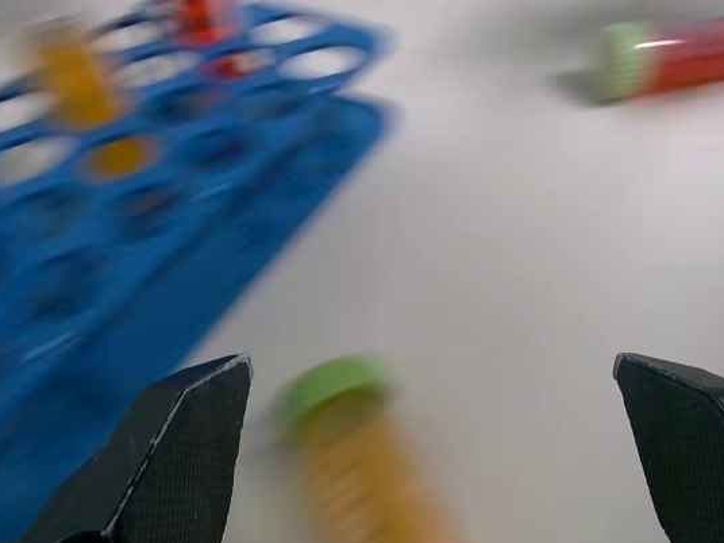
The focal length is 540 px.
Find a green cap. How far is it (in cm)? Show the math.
Location: (628, 64)
Edges: (599, 61), (655, 61)
Size in the image = 655 − 599 = 56 px
Actual size ≈ 2.6 cm
Distance = focal length × actual size / size in the image = 540 × 2.6 / 56 = 25.1 cm
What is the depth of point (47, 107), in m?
0.20
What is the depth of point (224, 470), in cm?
8.6
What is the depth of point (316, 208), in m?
0.23
